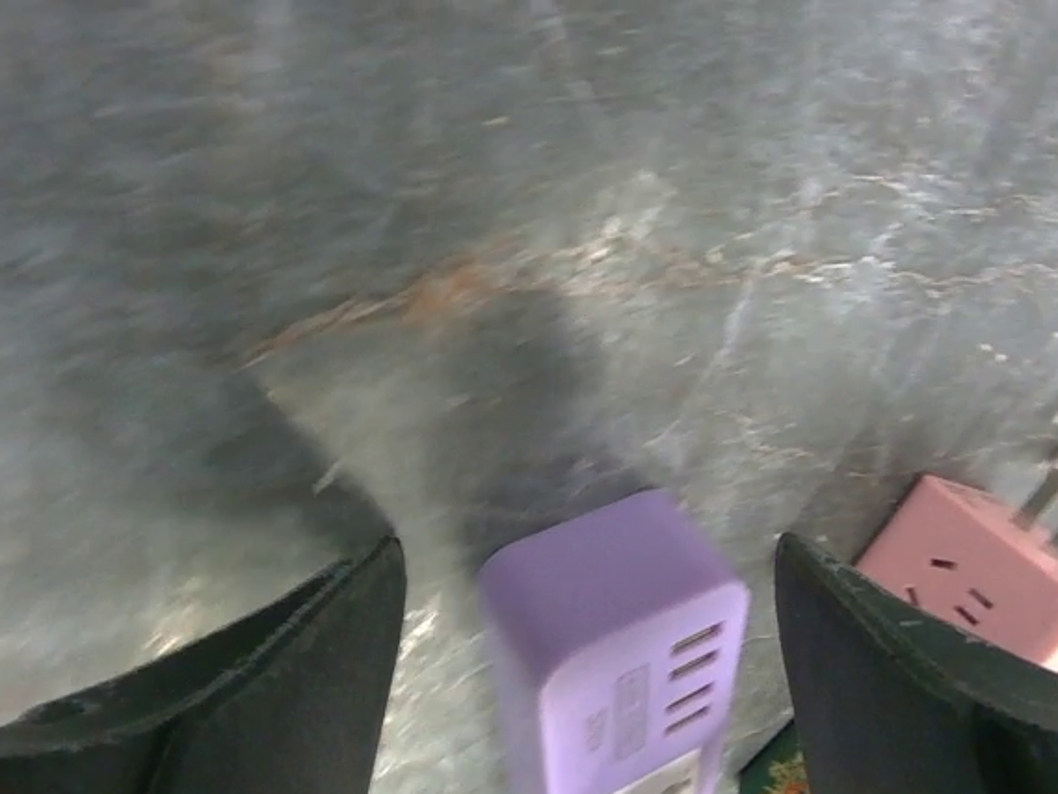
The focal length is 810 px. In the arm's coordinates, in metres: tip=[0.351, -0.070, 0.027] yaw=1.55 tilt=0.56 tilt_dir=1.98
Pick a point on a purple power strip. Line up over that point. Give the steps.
Purple power strip: at (614, 595)
Where the gripper would land: (539, 491)
Offset right in the image ≈ 0.004 m
Offset up in the image ≈ -0.012 m
Image right, in the arm's axes = (cos(yaw), sin(yaw)) = (cos(1.55), sin(1.55)) = (0.021, 1.000)
Image up, in the arm's axes = (-sin(yaw), cos(yaw)) = (-1.000, 0.021)
Move = offset right × image right + offset up × image up = 0.004 × (0.021, 1.000) + (-0.012) × (-1.000, 0.021) = (0.012, 0.004) m
New position = tip + move = (0.351, -0.070) + (0.012, 0.004) = (0.363, -0.066) m
Length of the move = √(0.012² + 0.004²) = 0.013 m
Already lined up (within 0.02 m)? 0.013 < 0.02, so yes
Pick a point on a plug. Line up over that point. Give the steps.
Plug: at (975, 568)
Where the gripper would land: (539, 491)
Offset right in the image ≈ 0.119 m
Offset up in the image ≈ -0.060 m
Image right, in the arm's axes = (cos(yaw), sin(yaw)) = (cos(1.55), sin(1.55)) = (0.021, 1.000)
Image up, in the arm's axes = (-sin(yaw), cos(yaw)) = (-1.000, 0.021)
Move = offset right × image right + offset up × image up = 0.119 × (0.021, 1.000) + (-0.060) × (-1.000, 0.021) = (0.062, 0.118) m
New position = tip + move = (0.351, -0.070) + (0.062, 0.118) = (0.413, 0.048) m
Length of the move = √(0.062² + 0.118²) = 0.133 m
Already lined up (within 0.02 m)? 0.133 ≥ 0.02, so no
